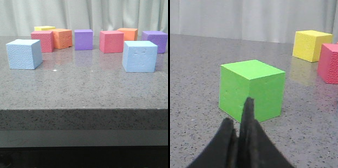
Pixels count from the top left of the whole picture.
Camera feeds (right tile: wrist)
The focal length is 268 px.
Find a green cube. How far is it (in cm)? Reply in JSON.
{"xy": [252, 90], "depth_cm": 30.8}
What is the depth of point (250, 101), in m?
0.131
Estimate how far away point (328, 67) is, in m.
0.481
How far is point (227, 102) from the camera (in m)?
0.343
